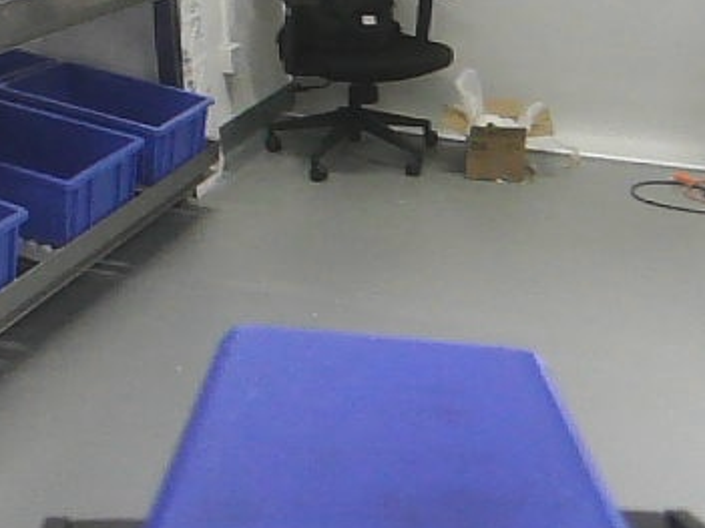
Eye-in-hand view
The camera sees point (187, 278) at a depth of 2.55 m.
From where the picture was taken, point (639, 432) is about 1.94 m away.
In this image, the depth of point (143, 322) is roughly 2.32 m.
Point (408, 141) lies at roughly 3.34 m from the camera.
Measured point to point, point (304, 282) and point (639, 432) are 0.96 m apart.
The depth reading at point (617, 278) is 2.59 m.
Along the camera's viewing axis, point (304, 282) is 2.54 m out.
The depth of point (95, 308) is 2.39 m.
